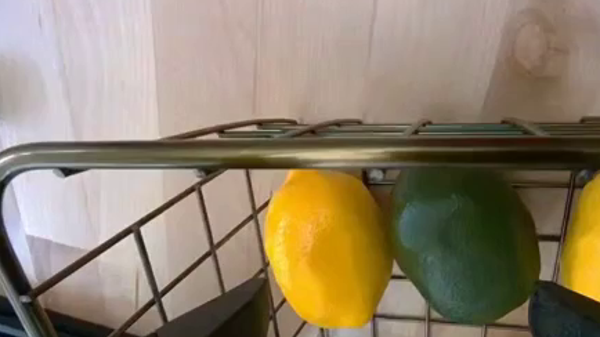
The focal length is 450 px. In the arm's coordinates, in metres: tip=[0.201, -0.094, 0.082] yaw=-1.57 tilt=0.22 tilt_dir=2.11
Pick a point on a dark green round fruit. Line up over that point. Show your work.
Dark green round fruit: pixel (465, 246)
Spot straight below the gripper: (403, 209)
Error right in the picture ≈ 0.022 m
Error up in the picture ≈ -0.009 m
Picture right, in the arm's axes = (cos(yaw), sin(yaw)) = (cos(-1.57), sin(-1.57)) = (0.001, -1.000)
Picture up, in the arm's axes = (-sin(yaw), cos(yaw)) = (1.000, 0.001)
Move = error right · picture right + error up · picture up = 0.022 · (0.001, -1.000) + (-0.009) · (1.000, 0.001) = (-0.009, -0.022) m
New position = tip + move = (0.201, -0.094) + (-0.009, -0.022) = (0.192, -0.116) m
Length of the move = √((-0.009)² + (-0.022)²) = 0.024 m
Lined up already (within 0.02 m)? 0.024 ≥ 0.02, so no
